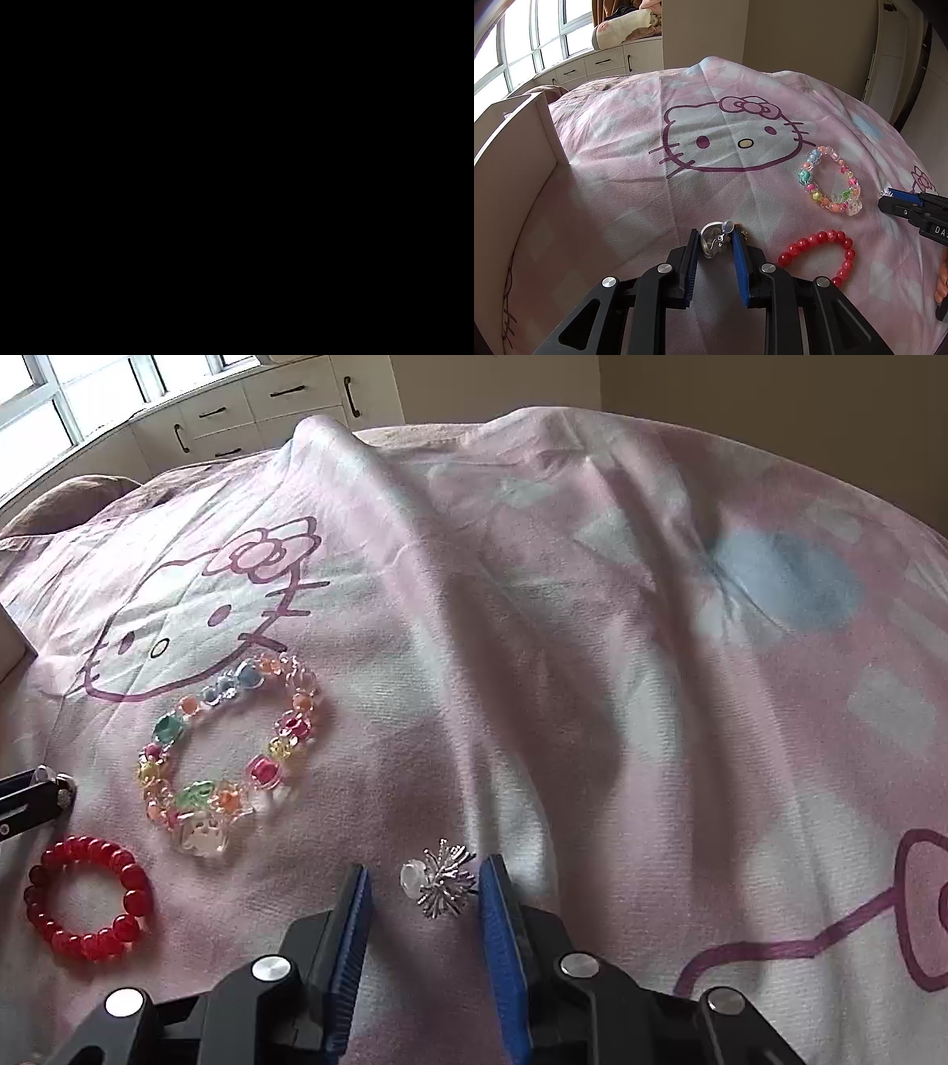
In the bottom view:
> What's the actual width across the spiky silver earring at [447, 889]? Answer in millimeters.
About 19 mm.
